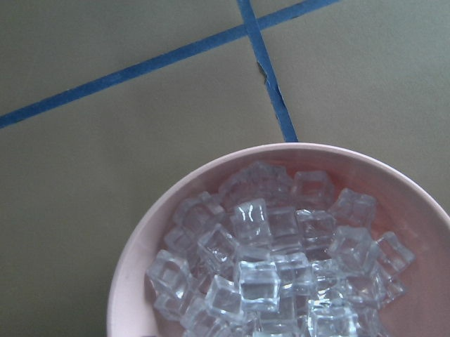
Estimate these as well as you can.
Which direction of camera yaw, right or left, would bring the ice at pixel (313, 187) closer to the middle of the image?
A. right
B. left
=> A.
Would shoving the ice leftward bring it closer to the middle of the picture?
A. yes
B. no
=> A.
